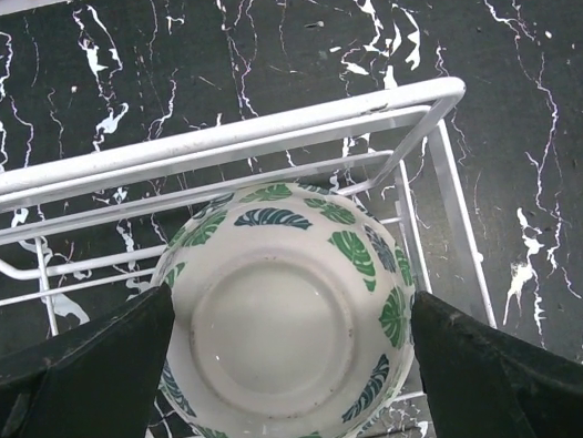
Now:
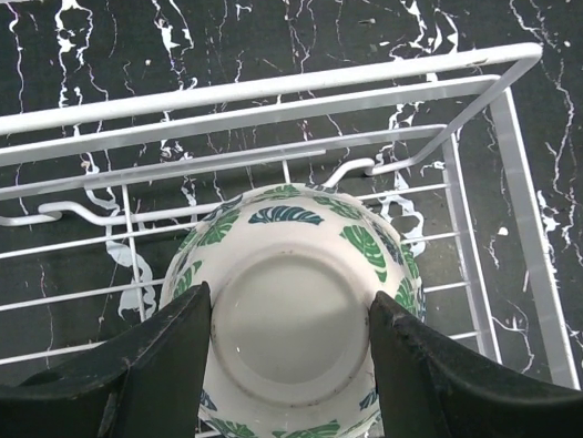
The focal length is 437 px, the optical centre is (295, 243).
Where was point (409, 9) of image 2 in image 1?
[362, 7]
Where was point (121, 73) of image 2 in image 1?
[45, 103]
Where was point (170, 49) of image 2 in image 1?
[97, 72]
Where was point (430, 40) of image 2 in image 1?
[388, 41]
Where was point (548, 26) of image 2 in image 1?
[525, 15]
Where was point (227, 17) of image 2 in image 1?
[158, 31]
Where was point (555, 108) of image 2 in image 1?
[536, 111]
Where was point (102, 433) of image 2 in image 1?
on the gripper
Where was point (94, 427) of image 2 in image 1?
on the gripper
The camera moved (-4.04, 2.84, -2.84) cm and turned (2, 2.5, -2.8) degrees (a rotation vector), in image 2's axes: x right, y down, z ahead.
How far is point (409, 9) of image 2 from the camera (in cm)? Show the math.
Same point in image 1: (362, 7)
Lens distortion: small
Corrected for the turn = (362, 7) rotated by (-2, -2.5, 2.8) degrees = (352, 31)
Parallax in x = 352 - 409 = -57 px
Pixels from centre = 352 - 295 = 57 px
Depth = (focal length * move right - pixels from centre * move ahead) / parallax = (437 * (-4.04) - 57 * (-2.84)) / (-57) = (-1765.48 - (-161.88)) / (-57) = -1603.6 / (-57) = 28.1 cm
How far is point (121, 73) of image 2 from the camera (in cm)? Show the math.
Same point in image 1: (45, 103)
Lens distortion: small
Corrected for the turn = (45, 103) rotated by (-2, -2.5, 2.8) degrees = (29, 104)
Parallax in x = 29 - 121 = -92 px
Pixels from centre = 29 - 295 = -266 px
Depth = (focal length * move right - pixels from centre * move ahead) / parallax = (437 * (-4.04) - (-266) * (-2.84)) / (-92) = (-1765.48 - 755.44) / (-92) = -2520.92 / (-92) = 27.4 cm
